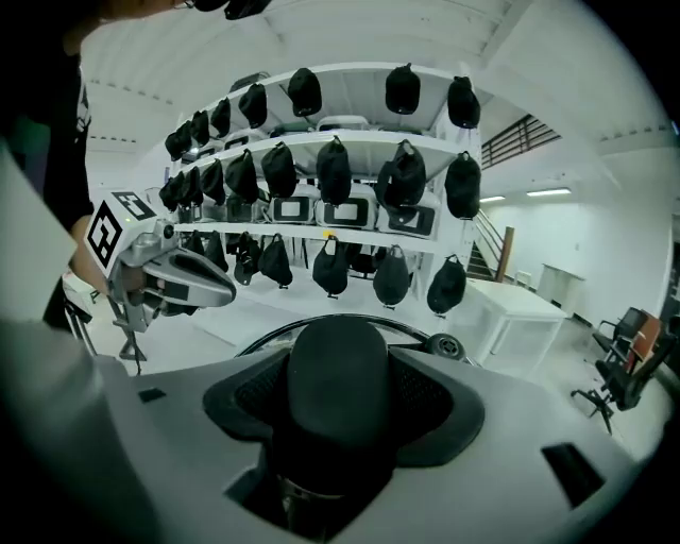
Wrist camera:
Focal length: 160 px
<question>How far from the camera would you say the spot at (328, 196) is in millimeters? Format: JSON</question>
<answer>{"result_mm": 610}</answer>
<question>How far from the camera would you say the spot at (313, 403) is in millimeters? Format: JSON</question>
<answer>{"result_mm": 70}</answer>
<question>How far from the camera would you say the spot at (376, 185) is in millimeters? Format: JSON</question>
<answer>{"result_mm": 554}</answer>
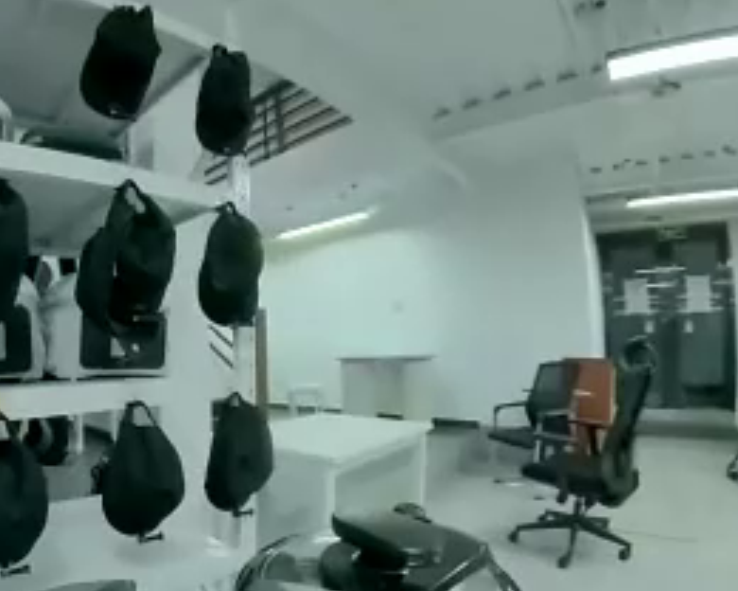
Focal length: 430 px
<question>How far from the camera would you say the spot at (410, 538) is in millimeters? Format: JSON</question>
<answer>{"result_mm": 314}</answer>
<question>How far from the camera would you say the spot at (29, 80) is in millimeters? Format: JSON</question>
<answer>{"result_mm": 890}</answer>
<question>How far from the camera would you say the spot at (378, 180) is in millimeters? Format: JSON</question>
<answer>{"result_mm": 5039}</answer>
